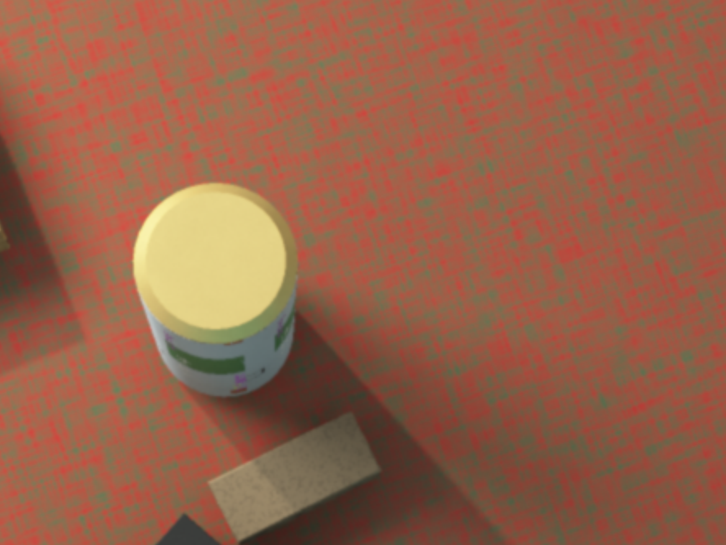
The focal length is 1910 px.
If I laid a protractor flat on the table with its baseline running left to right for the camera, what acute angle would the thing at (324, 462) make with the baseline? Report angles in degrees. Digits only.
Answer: 27
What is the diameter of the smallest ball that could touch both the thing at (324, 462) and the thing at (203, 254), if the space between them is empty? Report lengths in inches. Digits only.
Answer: 1.0
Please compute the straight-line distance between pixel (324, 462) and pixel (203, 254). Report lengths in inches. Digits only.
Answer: 5.2
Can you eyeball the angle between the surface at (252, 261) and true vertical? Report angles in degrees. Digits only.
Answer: 90
